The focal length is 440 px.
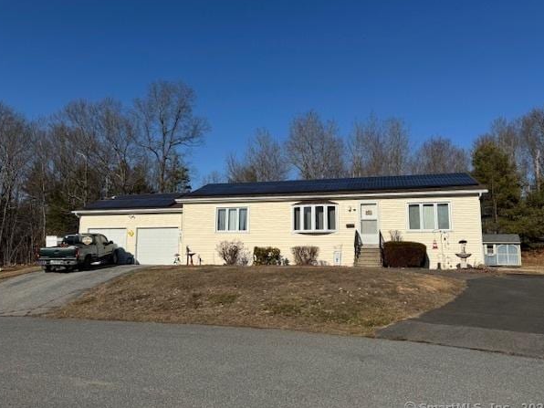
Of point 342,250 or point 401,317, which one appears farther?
point 342,250

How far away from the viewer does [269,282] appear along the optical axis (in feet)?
47.8

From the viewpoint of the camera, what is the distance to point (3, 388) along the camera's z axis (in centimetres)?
521

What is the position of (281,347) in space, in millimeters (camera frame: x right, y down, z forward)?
(165, 2476, 7683)

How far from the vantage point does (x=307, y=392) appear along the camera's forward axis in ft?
16.6

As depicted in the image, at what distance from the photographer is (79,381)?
5483mm

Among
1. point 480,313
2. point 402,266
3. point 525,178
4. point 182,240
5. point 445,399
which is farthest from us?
point 525,178

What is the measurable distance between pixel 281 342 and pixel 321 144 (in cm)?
3653

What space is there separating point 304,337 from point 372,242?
42.0 ft

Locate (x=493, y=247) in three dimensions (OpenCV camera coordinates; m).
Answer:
(14.07, 2.78, 28.41)

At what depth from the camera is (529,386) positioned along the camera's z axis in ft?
17.4

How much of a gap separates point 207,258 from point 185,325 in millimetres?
12543

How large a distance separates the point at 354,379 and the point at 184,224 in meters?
18.7

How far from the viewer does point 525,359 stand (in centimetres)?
675

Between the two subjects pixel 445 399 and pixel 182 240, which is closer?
pixel 445 399

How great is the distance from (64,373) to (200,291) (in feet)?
27.0

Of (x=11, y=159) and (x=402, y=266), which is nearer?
(x=402, y=266)

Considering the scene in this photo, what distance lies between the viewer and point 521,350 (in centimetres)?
718

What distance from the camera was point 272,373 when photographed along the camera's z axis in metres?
5.88

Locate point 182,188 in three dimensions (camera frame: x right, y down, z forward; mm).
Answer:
(-9765, -1684, 47975)

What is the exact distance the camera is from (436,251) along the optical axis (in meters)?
19.9

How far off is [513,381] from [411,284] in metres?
8.23

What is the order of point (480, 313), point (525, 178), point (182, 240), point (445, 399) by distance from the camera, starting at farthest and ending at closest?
1. point (525, 178)
2. point (182, 240)
3. point (480, 313)
4. point (445, 399)
